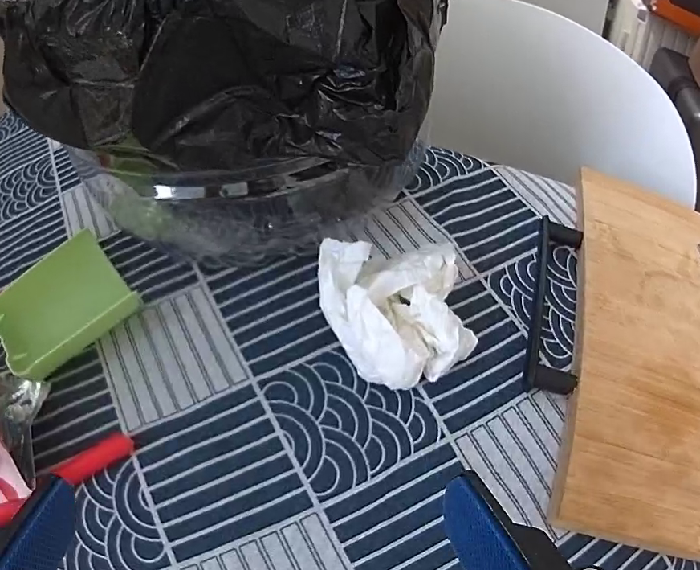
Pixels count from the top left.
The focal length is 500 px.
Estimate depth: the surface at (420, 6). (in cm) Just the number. 16.2
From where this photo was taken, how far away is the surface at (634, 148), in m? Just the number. 0.383
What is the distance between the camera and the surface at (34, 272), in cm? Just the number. 25.7
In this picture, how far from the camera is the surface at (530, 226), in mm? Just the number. 320
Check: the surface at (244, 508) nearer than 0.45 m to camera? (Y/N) Y
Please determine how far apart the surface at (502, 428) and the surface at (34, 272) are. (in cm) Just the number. 28.3
